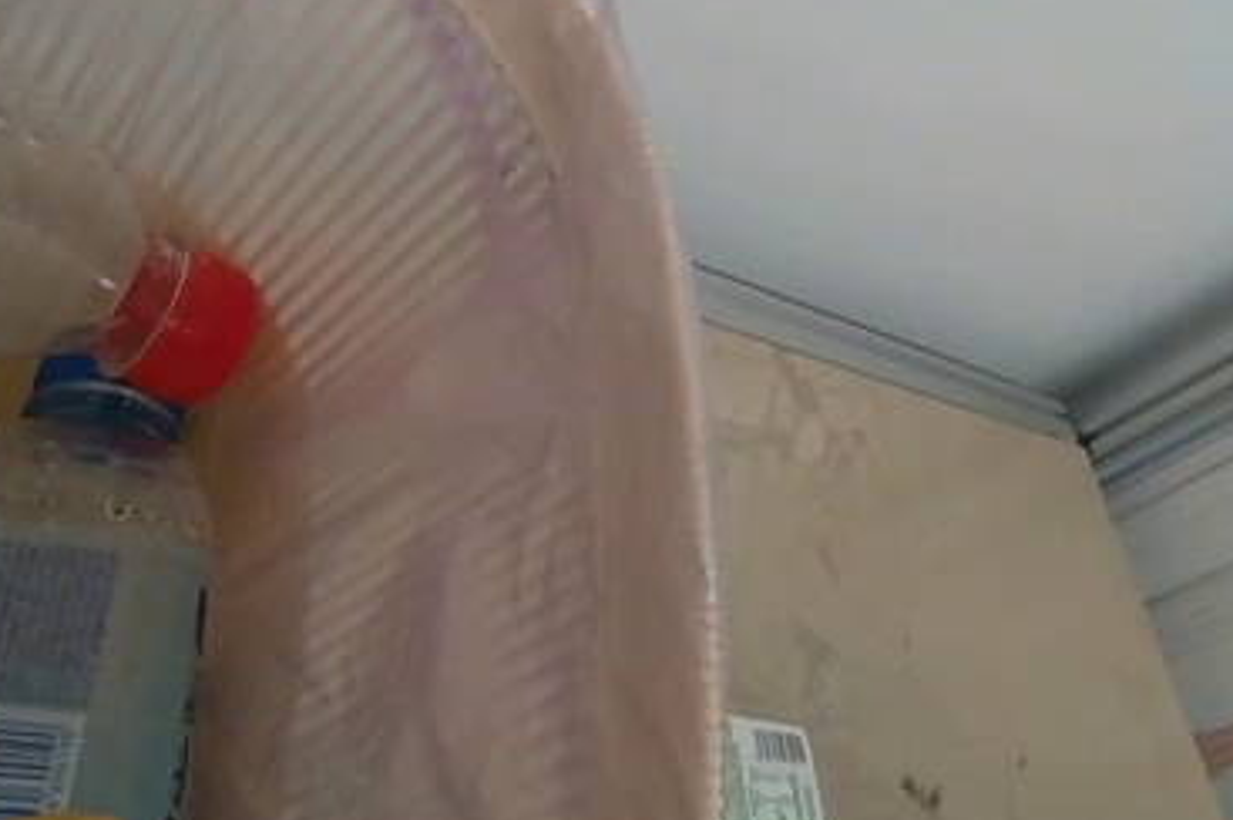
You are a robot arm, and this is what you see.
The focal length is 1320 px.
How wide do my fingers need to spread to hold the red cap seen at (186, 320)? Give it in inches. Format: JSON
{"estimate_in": 1.0}
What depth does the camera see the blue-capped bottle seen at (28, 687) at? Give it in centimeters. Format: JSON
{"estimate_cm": 22.0}
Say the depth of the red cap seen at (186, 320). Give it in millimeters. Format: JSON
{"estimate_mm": 264}
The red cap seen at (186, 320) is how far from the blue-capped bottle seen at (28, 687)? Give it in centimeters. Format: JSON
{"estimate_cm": 7.8}
